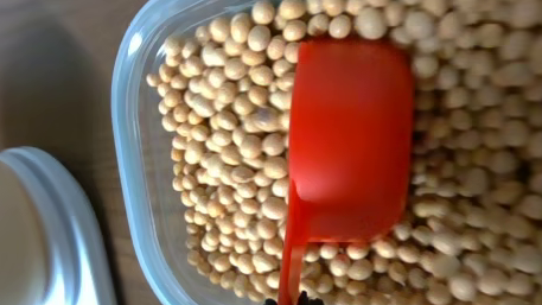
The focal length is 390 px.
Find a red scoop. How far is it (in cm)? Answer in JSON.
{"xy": [349, 152], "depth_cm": 9.6}
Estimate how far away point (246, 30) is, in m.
0.114
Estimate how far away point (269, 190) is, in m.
0.127
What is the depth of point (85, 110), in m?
0.268
